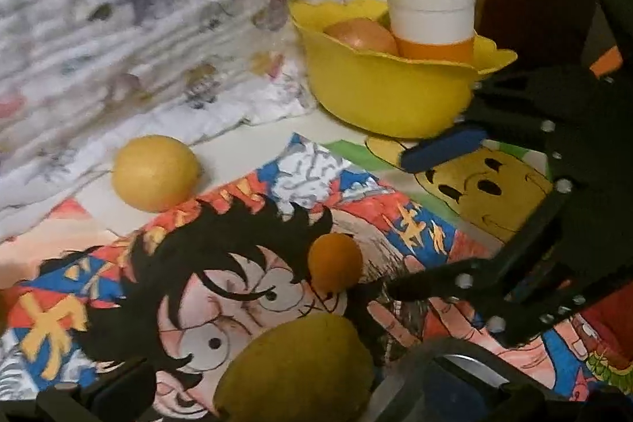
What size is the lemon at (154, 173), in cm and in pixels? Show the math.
Physical size ≈ 5.4 cm
Endpoints: (143, 210), (167, 136)
Size in pixels = √((167 − 143)² + (210 − 136)²) = 78 px
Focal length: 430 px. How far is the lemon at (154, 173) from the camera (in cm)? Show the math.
Depth = focal length × physical size ÷ size in pixels = 430 × 5.4 ÷ 78 = 29.8 cm
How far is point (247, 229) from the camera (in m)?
0.289
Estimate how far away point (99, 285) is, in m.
0.248
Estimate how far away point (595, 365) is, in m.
0.201
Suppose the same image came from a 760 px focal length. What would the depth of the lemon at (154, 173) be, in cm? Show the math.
Depth = focal length × physical size ÷ size in pixels = 760 × 5.4 ÷ 78 = 52.6 cm
